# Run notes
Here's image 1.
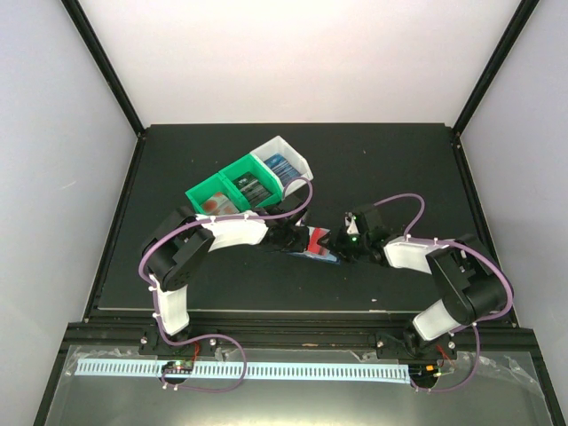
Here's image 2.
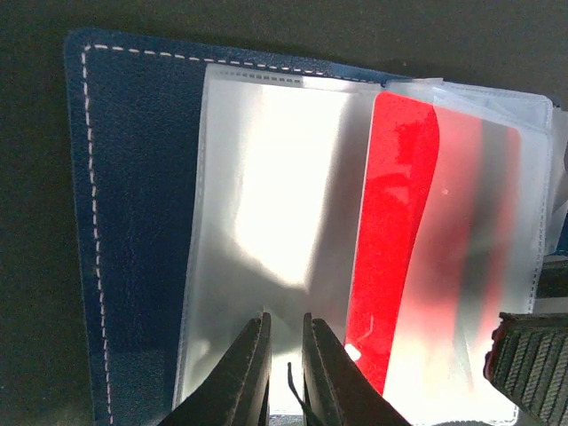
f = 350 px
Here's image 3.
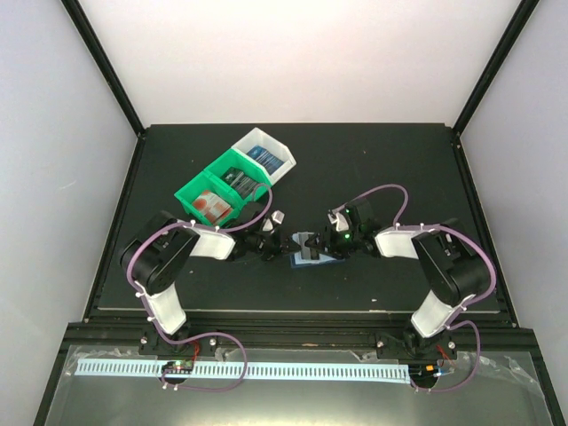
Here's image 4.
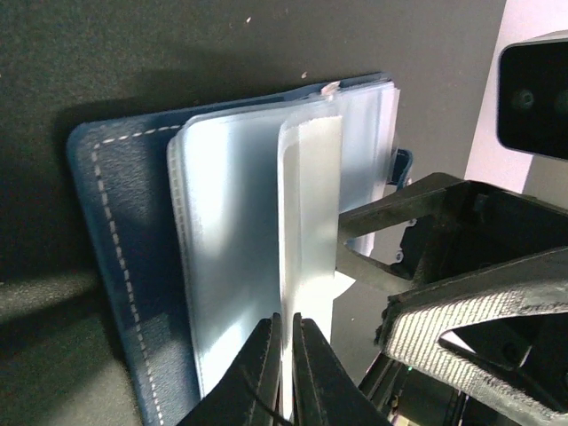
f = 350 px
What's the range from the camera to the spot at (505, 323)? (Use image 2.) 7.3 cm.
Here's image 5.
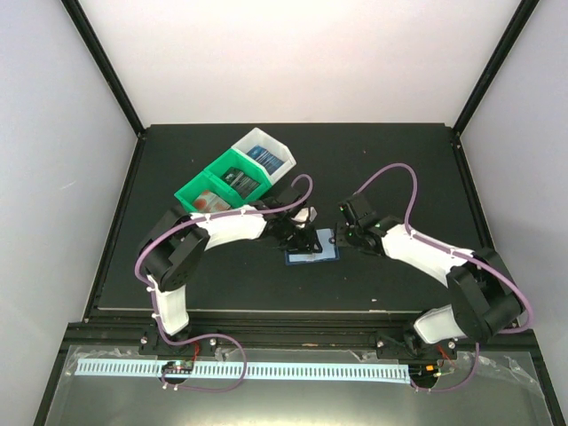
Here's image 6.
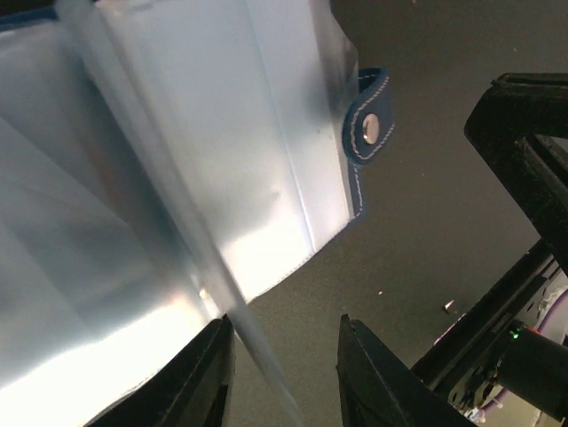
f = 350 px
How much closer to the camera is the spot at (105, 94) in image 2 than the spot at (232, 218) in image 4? 2.8 cm.
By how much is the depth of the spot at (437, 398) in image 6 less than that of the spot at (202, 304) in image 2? 3.3 cm.
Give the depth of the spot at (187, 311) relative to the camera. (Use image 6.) 11.7 cm.
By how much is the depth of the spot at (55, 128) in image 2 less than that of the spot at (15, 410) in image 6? 2.1 cm.
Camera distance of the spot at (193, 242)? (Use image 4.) 9.2 cm.
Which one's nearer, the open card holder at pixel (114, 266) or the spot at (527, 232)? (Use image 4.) The open card holder at pixel (114, 266).
